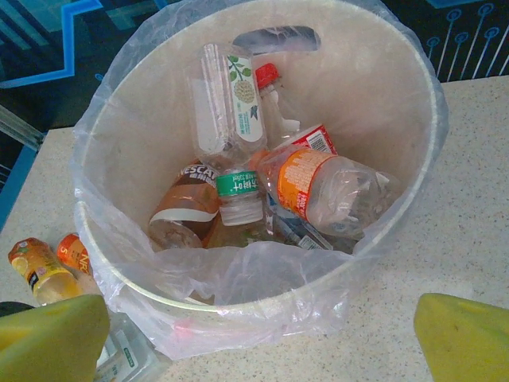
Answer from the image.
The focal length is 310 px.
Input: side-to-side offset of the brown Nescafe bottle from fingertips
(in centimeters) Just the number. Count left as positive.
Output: +6.3
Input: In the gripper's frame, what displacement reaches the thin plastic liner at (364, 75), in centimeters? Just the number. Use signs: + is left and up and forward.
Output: -9.1, +4.6, +21.5
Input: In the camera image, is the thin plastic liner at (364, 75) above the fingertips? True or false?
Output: true
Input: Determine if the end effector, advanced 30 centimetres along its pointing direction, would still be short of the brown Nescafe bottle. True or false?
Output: false
